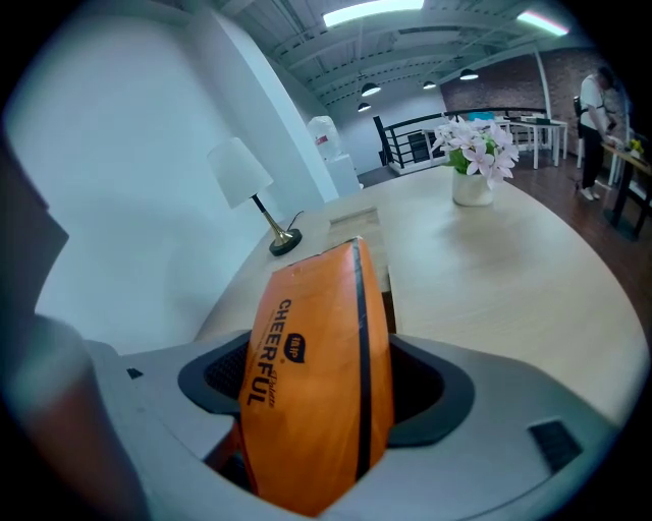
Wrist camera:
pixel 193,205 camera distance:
48.1 centimeters.
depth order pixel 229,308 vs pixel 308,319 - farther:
Pixel 229,308.
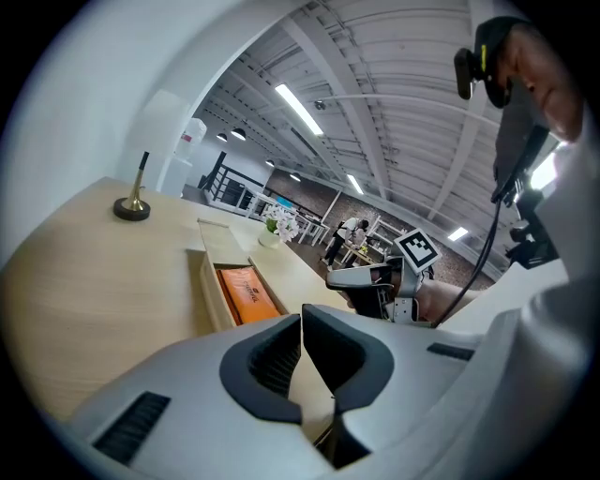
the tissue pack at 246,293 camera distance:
24.2 centimeters.
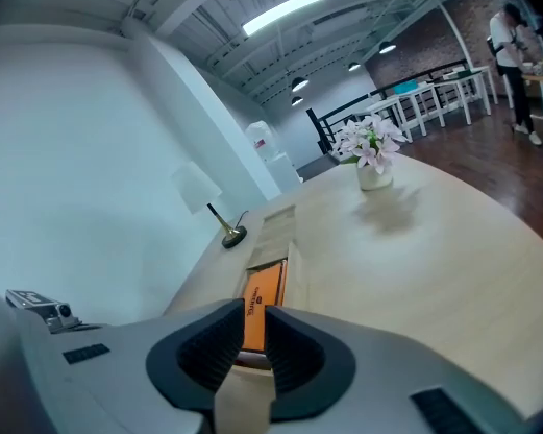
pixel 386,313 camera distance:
18.2 centimeters.
